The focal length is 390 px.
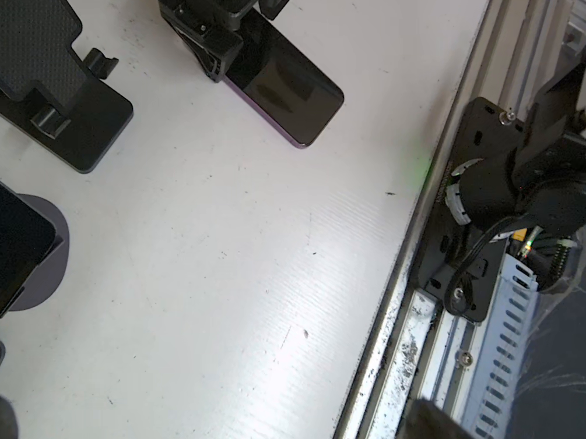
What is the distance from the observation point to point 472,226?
0.378m

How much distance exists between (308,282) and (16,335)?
8.98 inches

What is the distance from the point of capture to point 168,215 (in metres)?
0.306

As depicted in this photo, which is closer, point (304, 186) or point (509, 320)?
point (304, 186)

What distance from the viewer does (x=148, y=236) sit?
29.7 centimetres

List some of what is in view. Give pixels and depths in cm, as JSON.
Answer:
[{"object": "aluminium rail", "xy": [400, 359], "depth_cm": 35.4}, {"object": "empty black phone stand", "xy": [27, 50], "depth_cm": 20.9}]

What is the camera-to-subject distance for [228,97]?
1.131 feet

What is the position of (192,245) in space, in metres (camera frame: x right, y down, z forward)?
(-0.083, 0.020, 0.308)

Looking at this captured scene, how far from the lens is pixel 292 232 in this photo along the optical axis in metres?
0.342

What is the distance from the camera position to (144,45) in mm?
324

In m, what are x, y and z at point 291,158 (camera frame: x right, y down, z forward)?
(-0.004, -0.051, 0.355)

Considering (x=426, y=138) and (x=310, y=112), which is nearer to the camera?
(x=310, y=112)

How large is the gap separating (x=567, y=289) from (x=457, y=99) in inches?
7.59

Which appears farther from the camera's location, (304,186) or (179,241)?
(304,186)

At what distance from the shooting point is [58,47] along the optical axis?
22.5 cm

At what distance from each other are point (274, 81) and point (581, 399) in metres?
0.371

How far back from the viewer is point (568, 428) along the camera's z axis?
15.48 inches

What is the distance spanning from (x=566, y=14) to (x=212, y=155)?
449 millimetres
